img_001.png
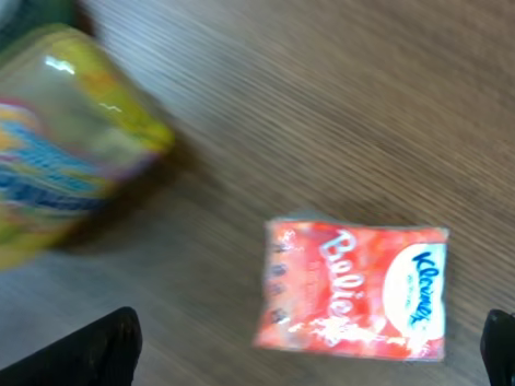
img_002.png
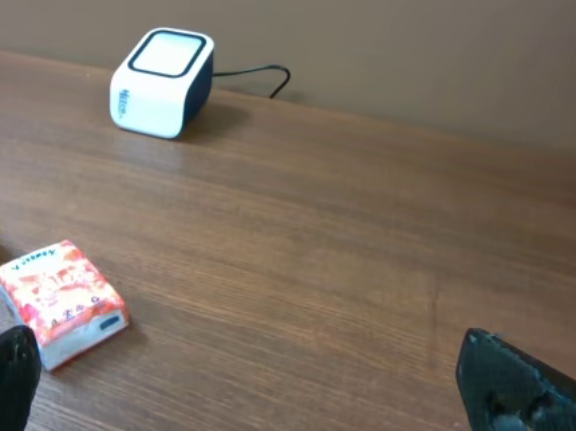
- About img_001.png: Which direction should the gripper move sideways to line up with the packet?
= right
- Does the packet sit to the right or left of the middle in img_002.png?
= left
